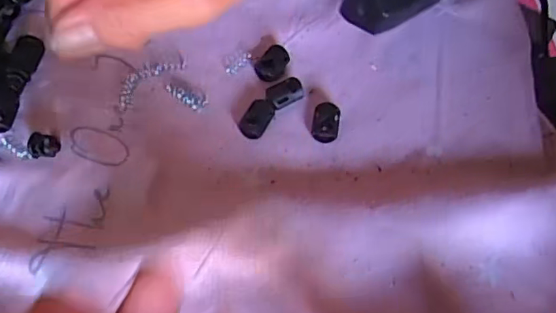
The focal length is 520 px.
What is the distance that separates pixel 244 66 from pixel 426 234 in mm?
136

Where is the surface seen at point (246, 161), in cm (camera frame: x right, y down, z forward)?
(-1.6, 0.2, 27.6)

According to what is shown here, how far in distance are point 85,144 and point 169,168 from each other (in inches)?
1.83

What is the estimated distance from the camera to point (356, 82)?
0.296 metres

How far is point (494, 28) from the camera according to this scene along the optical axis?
307mm

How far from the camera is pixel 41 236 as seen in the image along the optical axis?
0.826 ft

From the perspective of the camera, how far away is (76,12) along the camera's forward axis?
0.213 m

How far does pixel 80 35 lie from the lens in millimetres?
216

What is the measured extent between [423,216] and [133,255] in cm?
13.7

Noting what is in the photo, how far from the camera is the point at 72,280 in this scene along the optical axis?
0.788ft

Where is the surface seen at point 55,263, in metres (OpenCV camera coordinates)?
(-0.101, 0.048, 0.240)

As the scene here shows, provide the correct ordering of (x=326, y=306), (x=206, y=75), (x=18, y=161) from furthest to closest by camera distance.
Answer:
(x=206, y=75), (x=18, y=161), (x=326, y=306)

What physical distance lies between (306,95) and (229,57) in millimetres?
50

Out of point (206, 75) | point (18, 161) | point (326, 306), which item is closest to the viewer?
point (326, 306)

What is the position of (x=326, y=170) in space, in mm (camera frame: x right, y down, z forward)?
(26, 7, 272)

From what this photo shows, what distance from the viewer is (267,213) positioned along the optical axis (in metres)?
0.246

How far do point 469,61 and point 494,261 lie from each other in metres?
0.120

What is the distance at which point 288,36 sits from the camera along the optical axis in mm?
305

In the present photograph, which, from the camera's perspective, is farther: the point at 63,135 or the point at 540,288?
the point at 63,135

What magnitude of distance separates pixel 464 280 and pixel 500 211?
3.9 centimetres

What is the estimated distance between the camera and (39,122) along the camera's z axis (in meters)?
0.281
